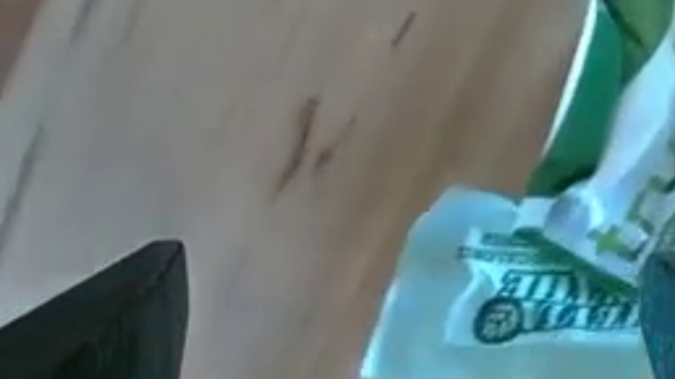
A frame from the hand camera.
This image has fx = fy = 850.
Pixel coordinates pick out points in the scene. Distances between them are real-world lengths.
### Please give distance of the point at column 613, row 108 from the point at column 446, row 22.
26 mm

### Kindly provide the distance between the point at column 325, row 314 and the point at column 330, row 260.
9 mm

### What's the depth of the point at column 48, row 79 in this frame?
104 mm

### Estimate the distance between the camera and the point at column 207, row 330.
122 mm

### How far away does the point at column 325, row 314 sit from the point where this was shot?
126 mm

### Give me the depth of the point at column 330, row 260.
123 mm

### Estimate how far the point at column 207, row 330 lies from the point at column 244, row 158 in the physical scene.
26 mm

